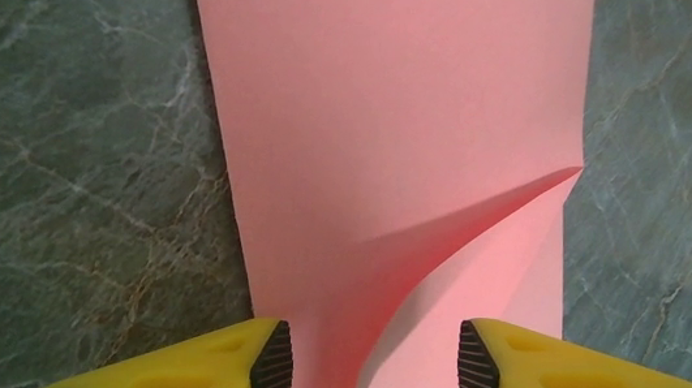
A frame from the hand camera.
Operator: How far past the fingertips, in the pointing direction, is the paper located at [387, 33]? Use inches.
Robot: 1.2
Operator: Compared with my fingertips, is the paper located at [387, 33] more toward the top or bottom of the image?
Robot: top
